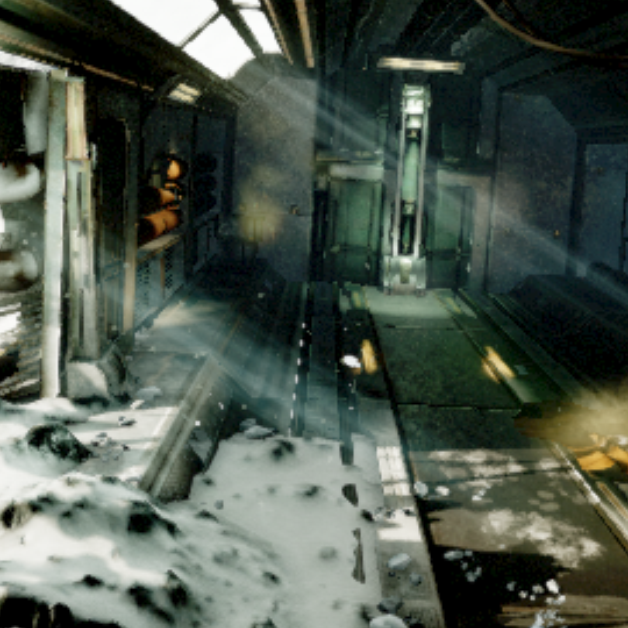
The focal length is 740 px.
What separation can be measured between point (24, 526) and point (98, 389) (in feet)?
7.59

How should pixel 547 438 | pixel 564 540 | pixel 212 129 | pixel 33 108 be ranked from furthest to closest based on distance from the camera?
pixel 212 129 > pixel 547 438 > pixel 33 108 > pixel 564 540

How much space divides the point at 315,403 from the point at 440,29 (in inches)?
262

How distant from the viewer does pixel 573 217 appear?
1471cm

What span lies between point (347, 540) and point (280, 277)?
32.2ft

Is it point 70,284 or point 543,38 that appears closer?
point 543,38

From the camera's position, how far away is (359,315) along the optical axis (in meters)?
12.2

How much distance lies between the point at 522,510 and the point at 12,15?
16.2 feet

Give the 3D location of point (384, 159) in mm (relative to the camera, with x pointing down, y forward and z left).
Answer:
(-3123, 14520, -1441)

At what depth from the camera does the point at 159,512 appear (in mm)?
4633

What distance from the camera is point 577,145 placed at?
566 inches

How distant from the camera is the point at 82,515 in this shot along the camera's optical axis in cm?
429

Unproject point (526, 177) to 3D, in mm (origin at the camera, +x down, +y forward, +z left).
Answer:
(-2773, 14545, -4321)

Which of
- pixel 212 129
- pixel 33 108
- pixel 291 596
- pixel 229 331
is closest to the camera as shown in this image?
pixel 291 596

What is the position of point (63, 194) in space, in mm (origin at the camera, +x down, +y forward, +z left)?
(-973, 5948, 1959)

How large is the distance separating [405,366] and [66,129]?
17.3 feet

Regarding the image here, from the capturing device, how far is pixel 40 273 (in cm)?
642

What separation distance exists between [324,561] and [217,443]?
189 centimetres

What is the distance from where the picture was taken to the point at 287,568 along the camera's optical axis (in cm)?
483

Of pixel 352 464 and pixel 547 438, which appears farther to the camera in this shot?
pixel 547 438

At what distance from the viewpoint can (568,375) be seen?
31.0ft

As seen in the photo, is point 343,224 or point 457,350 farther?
point 343,224

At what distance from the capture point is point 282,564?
16.0ft
